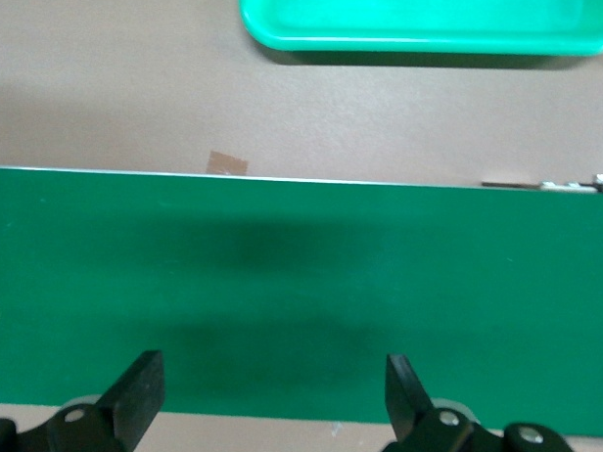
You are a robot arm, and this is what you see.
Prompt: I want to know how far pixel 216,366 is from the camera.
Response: That's 229 mm.

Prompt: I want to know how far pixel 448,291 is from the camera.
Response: That's 219 mm.

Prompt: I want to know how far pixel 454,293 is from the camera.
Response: That's 219 mm.

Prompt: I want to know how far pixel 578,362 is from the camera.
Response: That's 223 mm.

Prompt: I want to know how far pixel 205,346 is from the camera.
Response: That's 228 mm.

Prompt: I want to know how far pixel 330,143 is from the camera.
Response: That's 278 mm.

